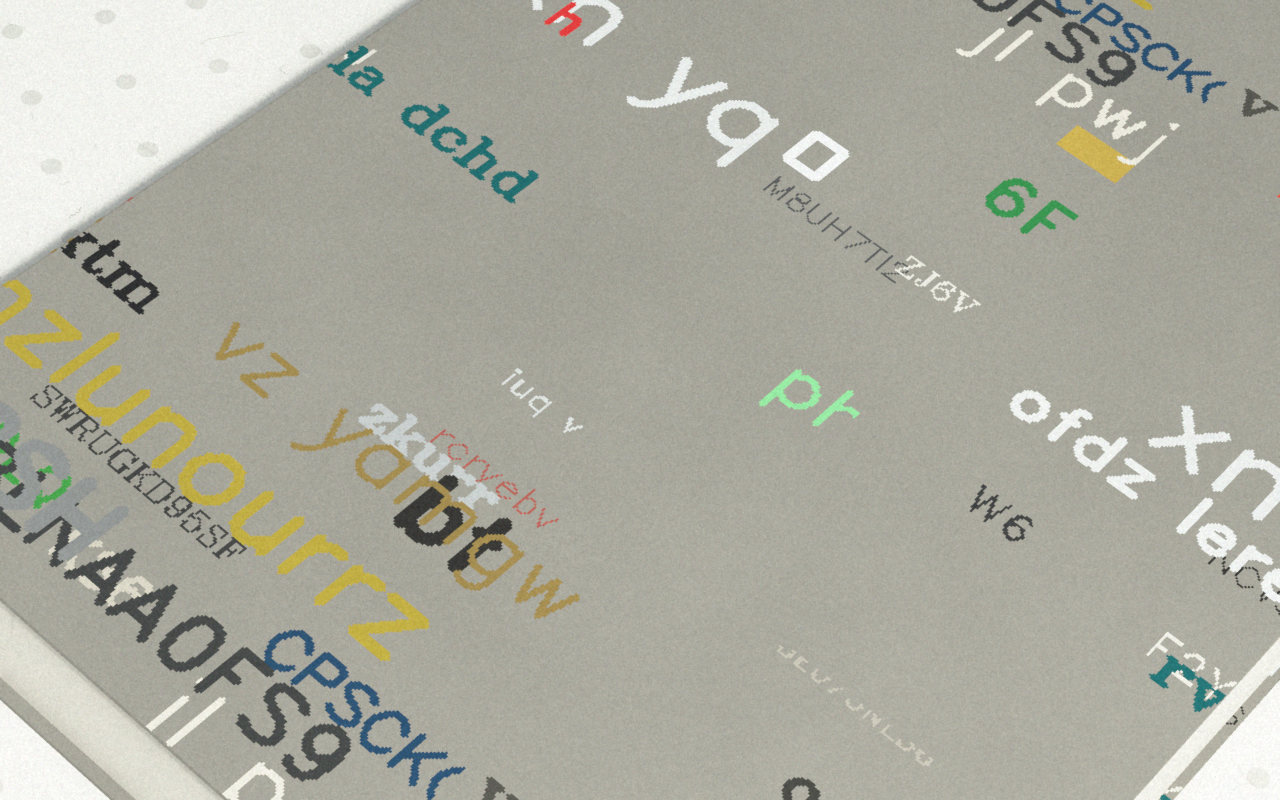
### How long would a straight line from the point at x=555, y=94 to the point at x=1097, y=598 be?
A) 4.4 inches
B) 2.4 inches
C) 14.9 inches
D) 8.1 inches
A

### From this vantage point, how far off is the point at x=555, y=94?
A) 31.9 inches
B) 16.2 inches
B

### Find the depth of the point at x=351, y=750.
A) 13.3 inches
B) 2.3 inches
C) 7.4 inches
D) 4.1 inches
A

### What's the distance to the point at x=70, y=166 from the camera position?
A) 28.4 inches
B) 16.9 inches
C) 10.0 inches
D) 47.8 inches
B

### How far into the scene is the point at x=1097, y=598, counting from the camera?
A) 8.8 inches
B) 5.4 inches
C) 14.3 inches
D) 23.3 inches
C

### Tell me the distance between the point at x=14, y=764 and the point at x=277, y=551.
A) 1.0 inches
B) 1.8 inches
B

